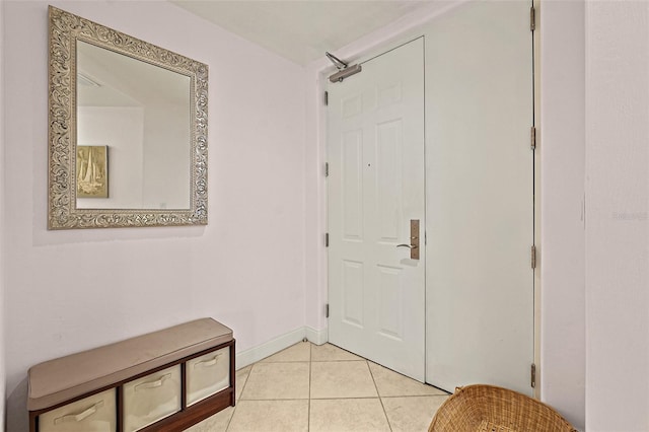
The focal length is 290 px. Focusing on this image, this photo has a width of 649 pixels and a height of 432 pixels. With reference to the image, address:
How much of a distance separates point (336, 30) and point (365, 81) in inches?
16.1

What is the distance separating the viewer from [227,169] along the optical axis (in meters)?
2.15

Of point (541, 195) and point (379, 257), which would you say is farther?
point (379, 257)

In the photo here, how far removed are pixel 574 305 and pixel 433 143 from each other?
1.12 m

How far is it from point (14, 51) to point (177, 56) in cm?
77

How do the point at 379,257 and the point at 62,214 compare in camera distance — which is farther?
the point at 379,257

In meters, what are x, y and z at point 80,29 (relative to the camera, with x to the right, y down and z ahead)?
(-1.25, -0.95, 1.51)

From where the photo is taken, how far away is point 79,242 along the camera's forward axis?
60.6 inches

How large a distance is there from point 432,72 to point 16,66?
2179 mm

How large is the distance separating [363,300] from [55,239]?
194 cm

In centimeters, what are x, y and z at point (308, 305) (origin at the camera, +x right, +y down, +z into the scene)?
(-14, 82, 268)

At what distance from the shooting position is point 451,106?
5.90ft

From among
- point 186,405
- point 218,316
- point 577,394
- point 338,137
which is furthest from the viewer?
point 338,137

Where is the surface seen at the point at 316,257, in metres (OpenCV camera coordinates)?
(-0.07, 0.36, 2.61)

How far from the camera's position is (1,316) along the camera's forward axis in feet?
4.00

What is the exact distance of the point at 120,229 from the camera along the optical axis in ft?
5.50

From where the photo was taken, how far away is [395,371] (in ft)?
6.91

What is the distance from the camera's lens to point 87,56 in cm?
154

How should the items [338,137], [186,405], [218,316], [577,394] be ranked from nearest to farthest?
[577,394] < [186,405] < [218,316] < [338,137]

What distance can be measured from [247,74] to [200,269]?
1.50m

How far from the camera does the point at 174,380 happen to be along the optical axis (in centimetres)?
154

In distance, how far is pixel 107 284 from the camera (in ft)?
5.34

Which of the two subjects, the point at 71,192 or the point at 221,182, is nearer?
the point at 71,192
